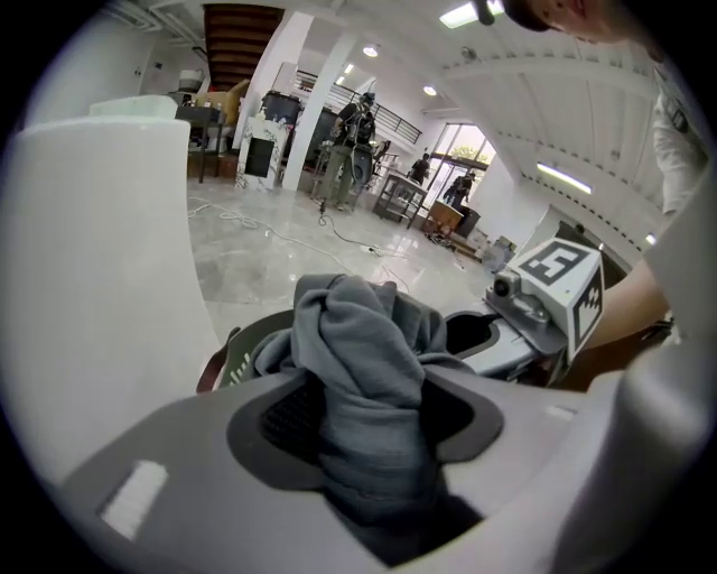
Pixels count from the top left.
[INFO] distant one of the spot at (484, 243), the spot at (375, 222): The spot at (484, 243)
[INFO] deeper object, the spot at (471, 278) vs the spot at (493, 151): The spot at (493, 151)
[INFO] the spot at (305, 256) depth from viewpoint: 0.97 m
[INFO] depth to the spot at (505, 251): 3.52 m
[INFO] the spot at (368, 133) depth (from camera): 1.43 m
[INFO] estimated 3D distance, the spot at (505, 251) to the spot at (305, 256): 4.81 m
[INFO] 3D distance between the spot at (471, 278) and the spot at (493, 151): 5.46 m
